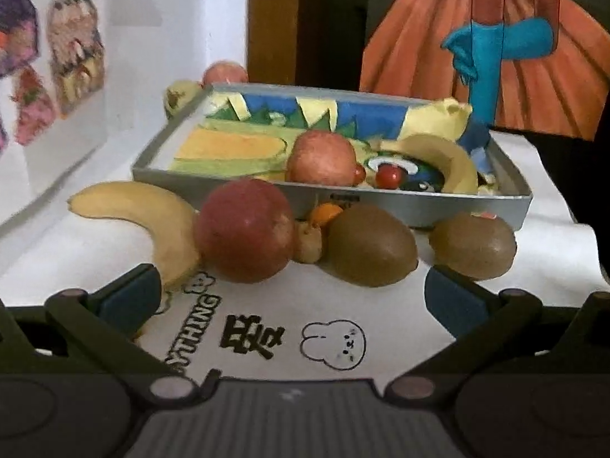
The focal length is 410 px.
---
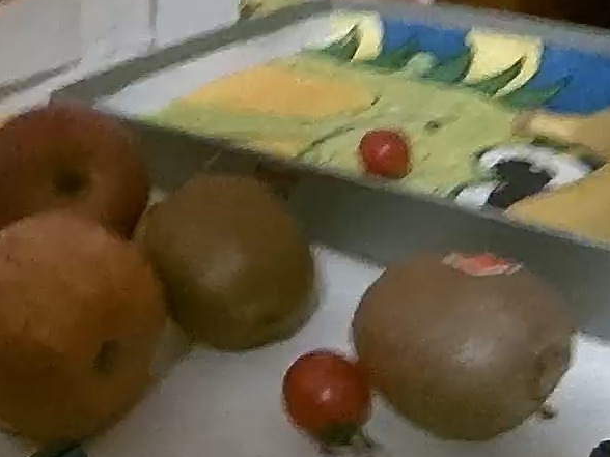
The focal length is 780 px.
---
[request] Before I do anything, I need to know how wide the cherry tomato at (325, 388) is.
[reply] ~26 mm.
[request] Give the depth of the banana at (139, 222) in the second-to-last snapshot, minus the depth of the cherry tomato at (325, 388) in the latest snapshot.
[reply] 99 mm.
